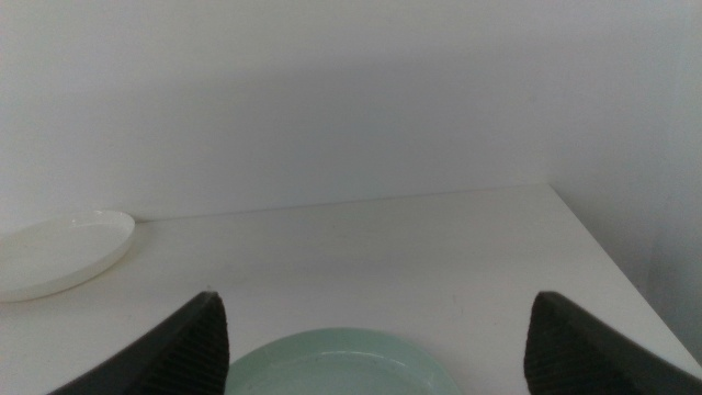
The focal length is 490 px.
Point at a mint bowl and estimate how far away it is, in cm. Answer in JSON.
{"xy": [341, 368], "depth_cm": 37.6}
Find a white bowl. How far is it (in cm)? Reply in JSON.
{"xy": [55, 252], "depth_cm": 62.4}
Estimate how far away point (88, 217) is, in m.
0.68
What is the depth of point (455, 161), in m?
0.64
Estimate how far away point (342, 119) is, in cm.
61.8
